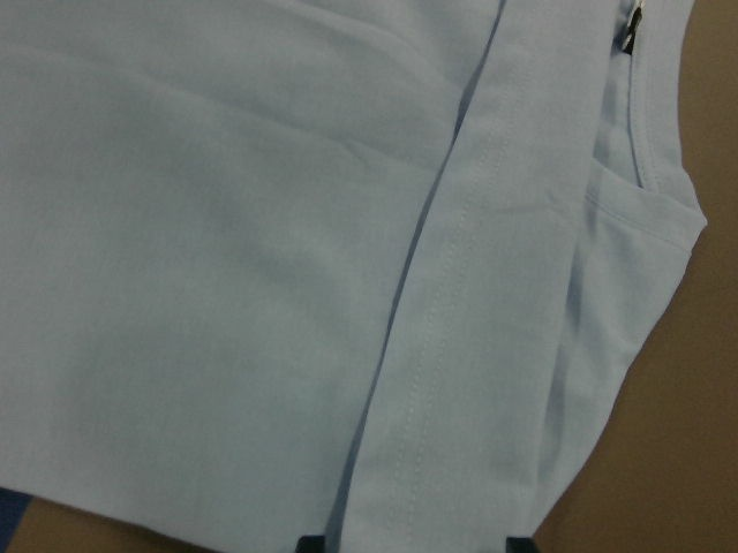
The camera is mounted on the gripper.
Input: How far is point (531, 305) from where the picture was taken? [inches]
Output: 7.9 in.
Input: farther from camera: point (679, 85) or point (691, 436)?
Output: Point (679, 85).
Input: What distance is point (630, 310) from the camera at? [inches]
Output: 8.2 in.
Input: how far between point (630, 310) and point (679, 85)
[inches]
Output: 4.5 in.
